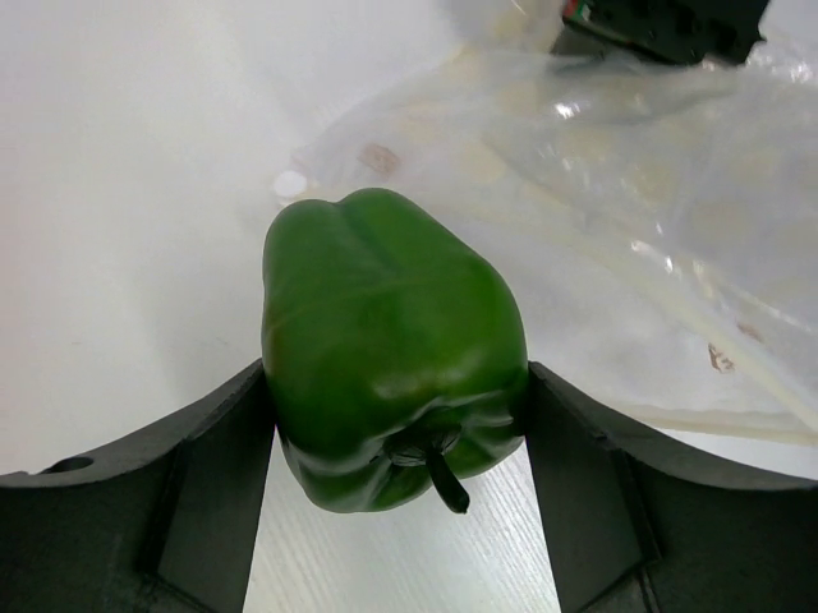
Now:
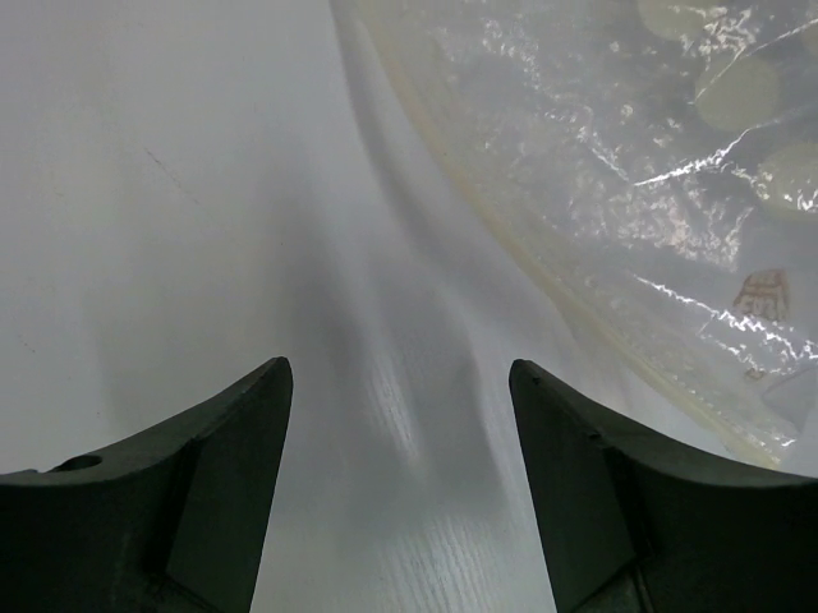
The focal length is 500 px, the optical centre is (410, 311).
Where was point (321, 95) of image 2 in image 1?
hidden
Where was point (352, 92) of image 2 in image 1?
hidden
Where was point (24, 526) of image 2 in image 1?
on the gripper
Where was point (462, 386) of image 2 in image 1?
hidden
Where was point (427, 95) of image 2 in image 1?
hidden
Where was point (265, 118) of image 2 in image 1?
hidden
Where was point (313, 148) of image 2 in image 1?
hidden
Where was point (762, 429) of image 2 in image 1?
[738, 437]
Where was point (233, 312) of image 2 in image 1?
hidden
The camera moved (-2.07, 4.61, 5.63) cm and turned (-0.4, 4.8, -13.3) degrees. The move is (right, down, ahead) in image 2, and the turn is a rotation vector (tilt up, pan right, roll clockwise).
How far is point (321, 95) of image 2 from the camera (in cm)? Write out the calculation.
Match in image 1: hidden, so can't triangulate
Depth ≈ 19.7 cm
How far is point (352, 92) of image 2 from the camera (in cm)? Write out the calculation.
Match in image 1: hidden, so can't triangulate
Depth ≈ 19.9 cm
